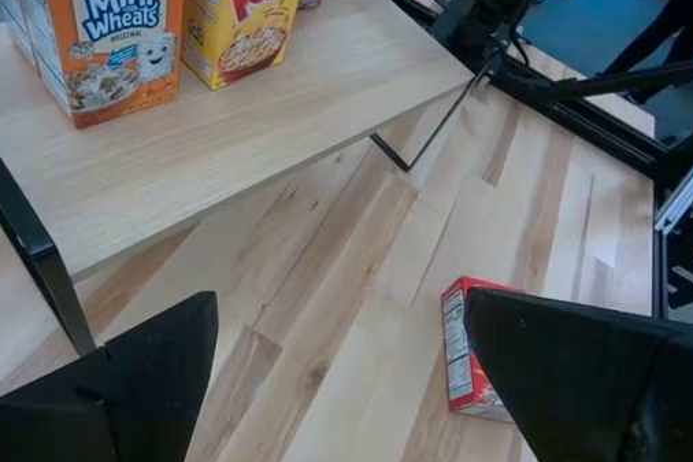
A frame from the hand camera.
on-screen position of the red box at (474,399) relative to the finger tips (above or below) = below
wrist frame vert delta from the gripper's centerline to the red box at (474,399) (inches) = 8.1 down
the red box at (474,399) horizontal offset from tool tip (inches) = 5.4 right
